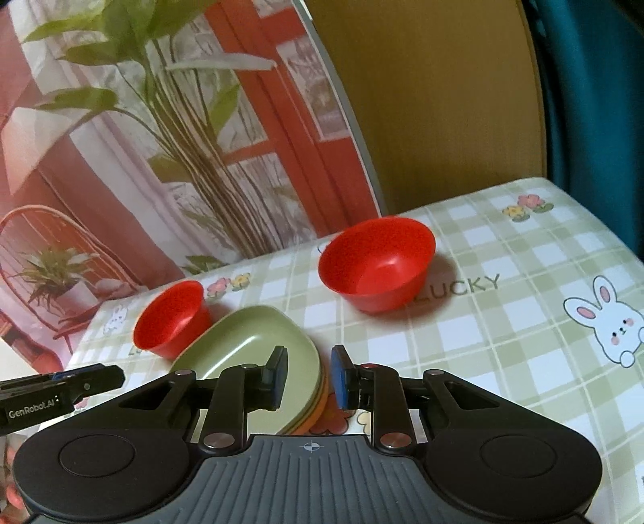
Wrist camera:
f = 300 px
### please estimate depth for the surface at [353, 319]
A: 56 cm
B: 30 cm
B

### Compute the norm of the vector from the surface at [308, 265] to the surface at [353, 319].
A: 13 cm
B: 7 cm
A

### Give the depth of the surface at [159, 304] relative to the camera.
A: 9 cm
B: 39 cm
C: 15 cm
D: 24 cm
B

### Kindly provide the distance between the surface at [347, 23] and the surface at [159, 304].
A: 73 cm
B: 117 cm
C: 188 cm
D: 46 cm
D

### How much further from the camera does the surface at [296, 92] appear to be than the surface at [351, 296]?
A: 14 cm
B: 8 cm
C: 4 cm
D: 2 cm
B

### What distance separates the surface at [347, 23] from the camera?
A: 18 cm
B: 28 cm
B

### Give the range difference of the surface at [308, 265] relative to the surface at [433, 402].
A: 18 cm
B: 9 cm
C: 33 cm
C

